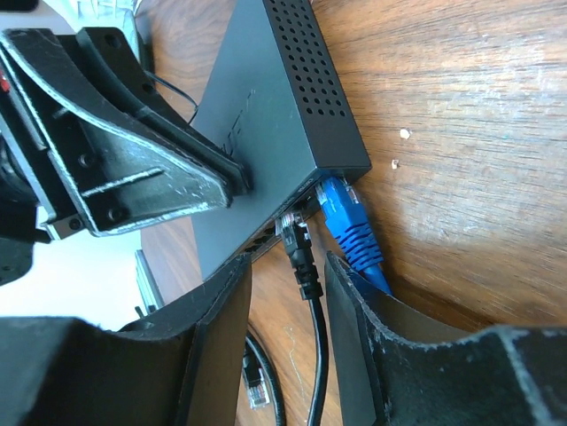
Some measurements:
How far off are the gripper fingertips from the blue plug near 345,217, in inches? Distance is 1.5 in.
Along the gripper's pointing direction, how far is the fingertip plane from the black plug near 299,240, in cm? 0.6 cm from the fingertips.
